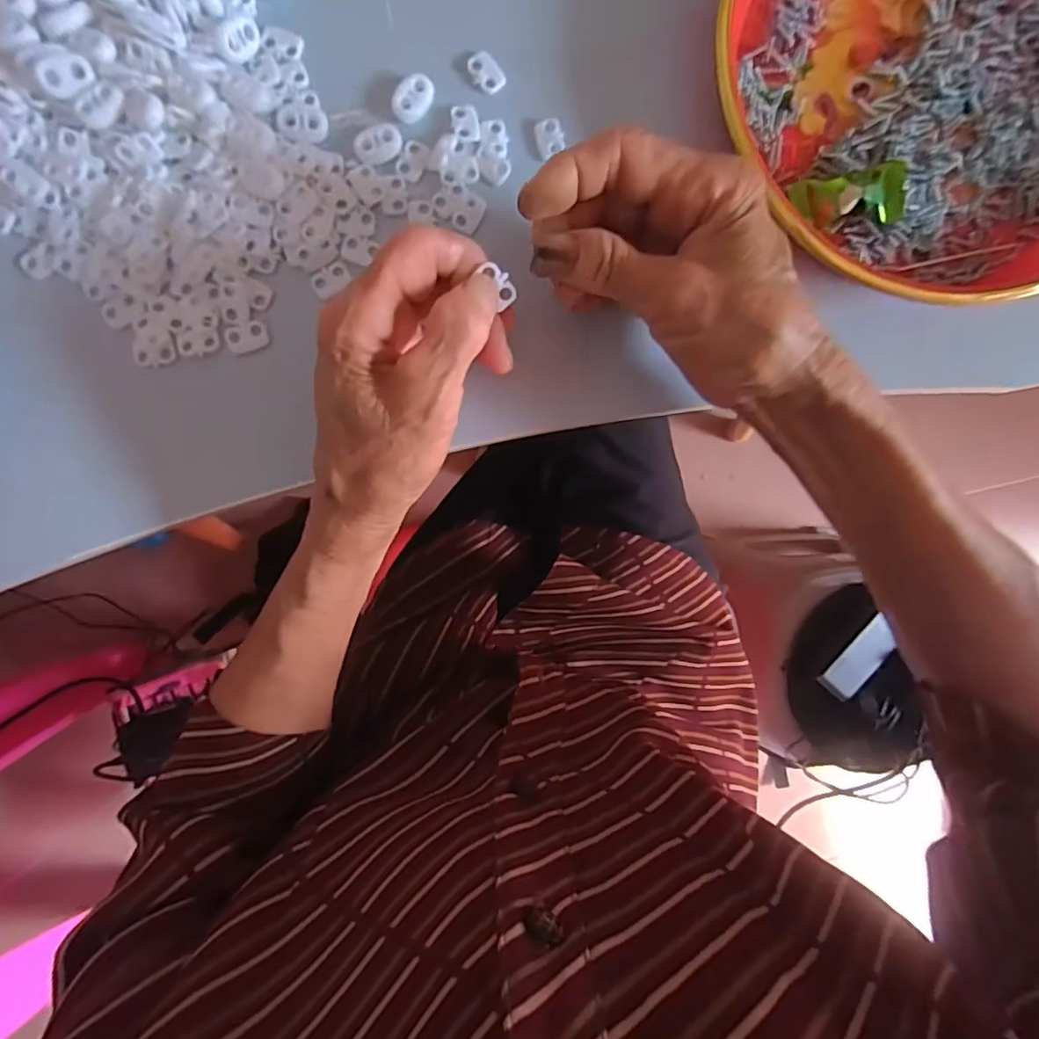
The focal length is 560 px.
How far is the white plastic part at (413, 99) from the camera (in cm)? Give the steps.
Edges: (412, 74), (412, 124)
Actual span ≈ 2.3 cm
Apparent span = 124 − 74 = 50 px
Distance = focal length × actual span ÷ apparent span = 560 × 2.3 ÷ 50 = 25.8 cm
